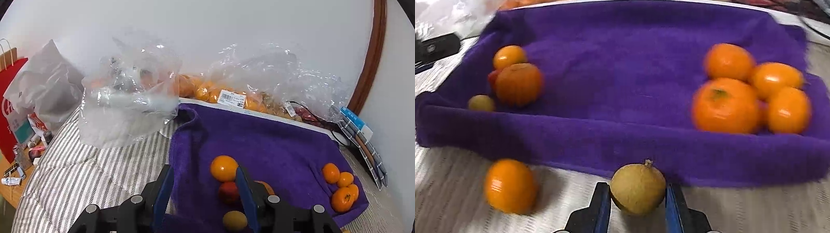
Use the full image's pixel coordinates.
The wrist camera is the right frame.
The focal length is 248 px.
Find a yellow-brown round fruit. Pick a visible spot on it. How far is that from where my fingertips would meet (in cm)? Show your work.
Where the fingertips would meet: at (640, 195), depth ≈ 12.9 cm
Yellow-brown round fruit: at (638, 190), depth ≈ 11.0 cm
Forward = object depth - fingertip depth = 11.0 - 12.9 = -1.9 cm
Right of the fingertips ≈ -0.1 cm
Down from the fingertips ≈ -0.8 cm
Straight-line distance = sqrt(forward^2 + right^2 + down^2) = sqrt((-1.9)^2 + (-0.1)^2 + (-0.8)^2) = 2.1 cm
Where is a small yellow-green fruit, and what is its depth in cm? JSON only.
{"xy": [481, 103], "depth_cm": 17.6}
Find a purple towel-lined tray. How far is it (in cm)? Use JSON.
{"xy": [617, 144], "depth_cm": 13.1}
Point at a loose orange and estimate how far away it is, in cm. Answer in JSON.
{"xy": [510, 185], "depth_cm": 12.2}
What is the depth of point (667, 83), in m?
0.20
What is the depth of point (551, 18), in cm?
28.5
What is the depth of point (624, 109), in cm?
18.5
